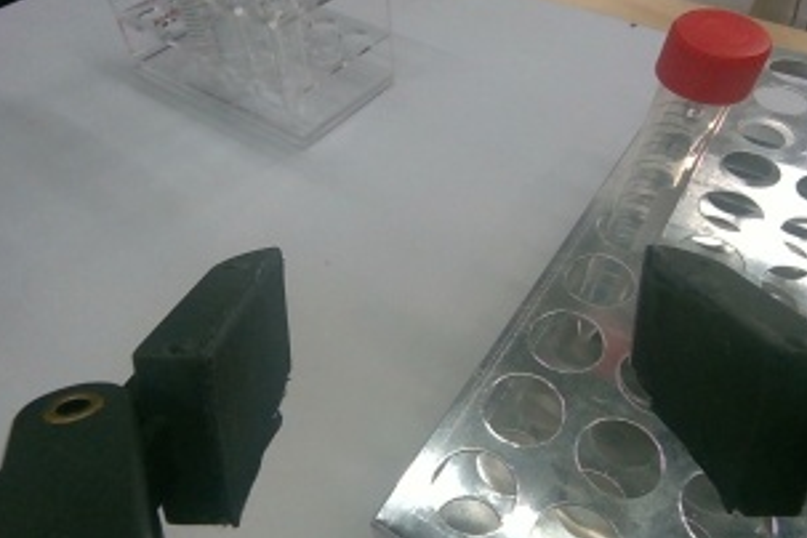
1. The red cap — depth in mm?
118
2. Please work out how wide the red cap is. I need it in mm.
20
